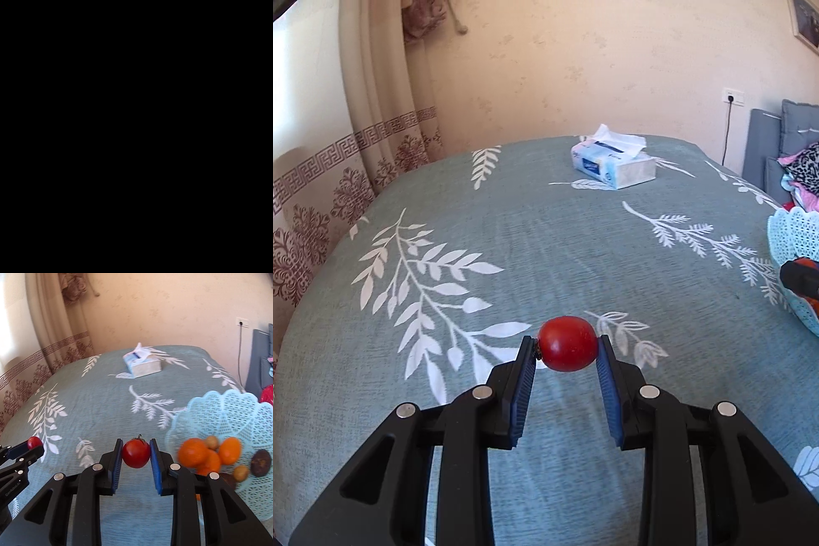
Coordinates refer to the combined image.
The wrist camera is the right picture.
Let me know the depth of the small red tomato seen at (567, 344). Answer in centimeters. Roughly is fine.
about 11 centimeters

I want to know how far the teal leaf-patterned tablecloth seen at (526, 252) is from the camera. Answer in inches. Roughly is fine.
about 11 inches

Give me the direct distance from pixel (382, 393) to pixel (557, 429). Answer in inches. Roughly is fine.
about 6 inches

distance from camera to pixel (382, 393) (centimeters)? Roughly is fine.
about 17 centimeters

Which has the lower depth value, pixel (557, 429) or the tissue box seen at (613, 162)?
pixel (557, 429)

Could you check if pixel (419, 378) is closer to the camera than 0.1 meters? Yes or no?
no

